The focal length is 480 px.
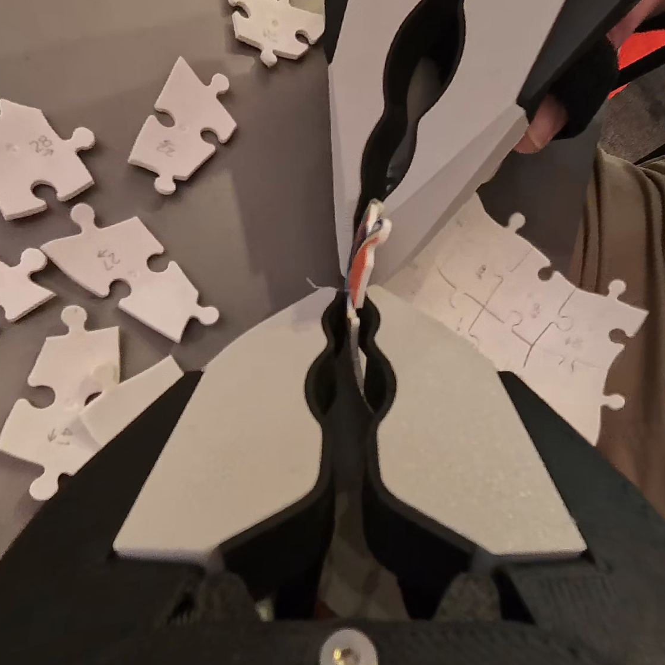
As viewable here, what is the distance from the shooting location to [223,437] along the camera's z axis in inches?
3.17

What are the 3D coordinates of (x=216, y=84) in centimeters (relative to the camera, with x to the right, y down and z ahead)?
(-3.7, -8.0, 15.5)

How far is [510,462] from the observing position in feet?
0.244

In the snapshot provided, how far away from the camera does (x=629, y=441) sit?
269 mm

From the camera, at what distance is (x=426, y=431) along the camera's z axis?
0.263 feet

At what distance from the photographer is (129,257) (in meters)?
0.134

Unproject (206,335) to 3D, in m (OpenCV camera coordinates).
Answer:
(-0.037, 0.001, 0.143)

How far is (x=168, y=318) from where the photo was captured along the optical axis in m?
0.135

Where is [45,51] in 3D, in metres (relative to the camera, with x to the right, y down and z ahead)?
(-0.079, -0.078, 0.136)

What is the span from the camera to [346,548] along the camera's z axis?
0.494 feet

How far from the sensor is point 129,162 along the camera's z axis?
13.8cm

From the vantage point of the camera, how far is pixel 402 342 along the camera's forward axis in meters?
0.102
